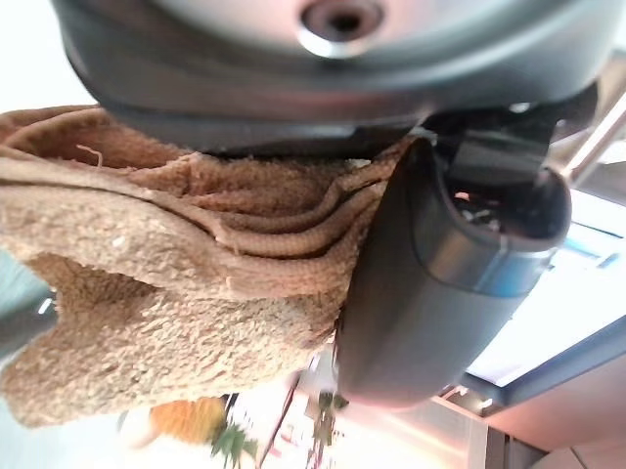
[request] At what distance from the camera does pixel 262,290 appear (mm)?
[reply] approximately 72 mm
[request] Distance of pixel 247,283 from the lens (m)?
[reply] approximately 0.070 m
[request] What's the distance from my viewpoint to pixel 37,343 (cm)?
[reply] approximately 8.4 cm
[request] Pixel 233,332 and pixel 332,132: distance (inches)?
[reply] approximately 2.2 in
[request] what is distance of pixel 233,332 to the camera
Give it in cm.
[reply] approximately 8.0 cm
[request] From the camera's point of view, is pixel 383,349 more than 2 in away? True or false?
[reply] true
